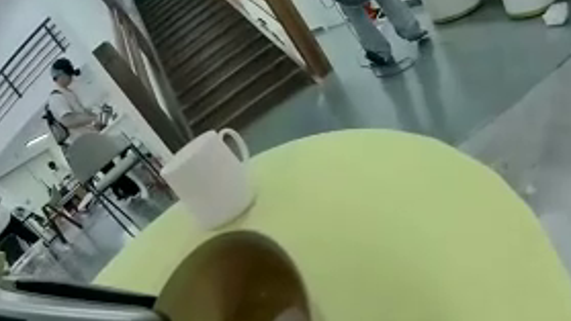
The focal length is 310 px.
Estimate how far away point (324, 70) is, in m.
2.318
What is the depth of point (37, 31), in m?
4.882
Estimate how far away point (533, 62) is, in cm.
88.2
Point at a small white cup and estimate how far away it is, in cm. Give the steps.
Location: (205, 174)
Opposite edges: (192, 142), (240, 213)
Apparent span = √((240 − 192)² + (213 − 142)²) = 86 px
Real span ≈ 9.5 cm
Distance = focal length × real span / apparent span = 310 × 9.5 / 86 = 34.2 cm
